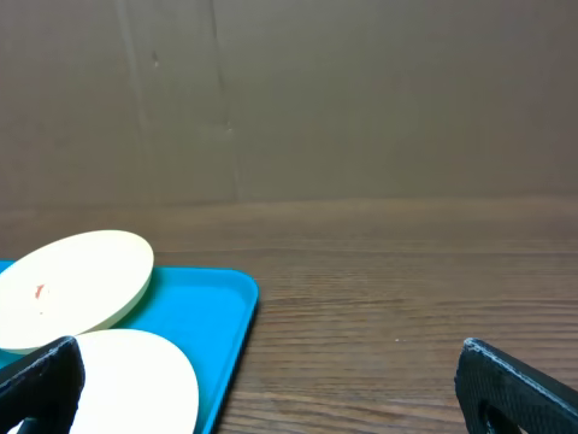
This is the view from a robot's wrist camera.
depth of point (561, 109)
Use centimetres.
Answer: About 52.5 cm
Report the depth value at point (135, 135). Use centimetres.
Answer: About 62.2 cm
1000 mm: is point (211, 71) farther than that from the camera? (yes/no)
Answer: No
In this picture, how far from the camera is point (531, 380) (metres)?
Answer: About 0.072 m
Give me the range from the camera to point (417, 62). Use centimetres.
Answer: About 52.4 cm
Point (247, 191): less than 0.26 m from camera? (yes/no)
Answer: No
